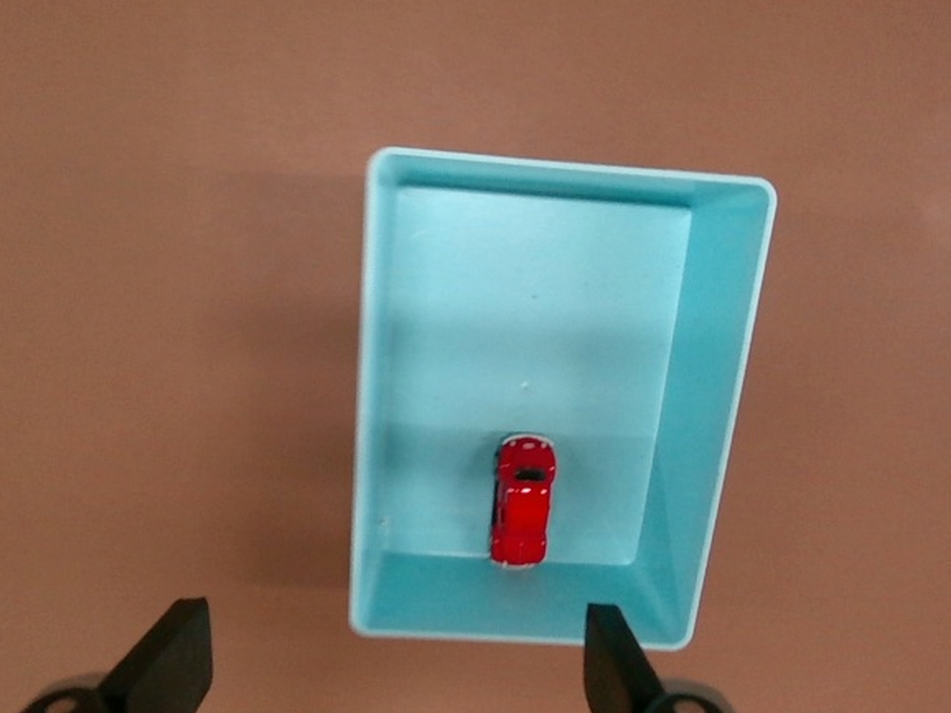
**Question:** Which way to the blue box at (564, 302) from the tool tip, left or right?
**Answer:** Right.

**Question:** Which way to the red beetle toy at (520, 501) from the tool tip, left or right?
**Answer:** Right.

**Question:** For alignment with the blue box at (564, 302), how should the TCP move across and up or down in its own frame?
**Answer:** To line the gripper up with the blue box at (564, 302) in its own frame, it should move 10.4 centimeters to the right and 8.7 centimeters up.

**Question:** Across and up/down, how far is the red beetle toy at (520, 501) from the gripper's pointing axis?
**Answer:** It's 6.8 centimeters to the right and 5.8 centimeters down.

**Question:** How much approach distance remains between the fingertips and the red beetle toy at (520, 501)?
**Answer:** Something like 29.6 centimeters.

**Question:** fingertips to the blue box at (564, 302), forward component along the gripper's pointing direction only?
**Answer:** 33.1 centimeters ahead.

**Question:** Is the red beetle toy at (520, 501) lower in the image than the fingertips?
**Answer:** No.

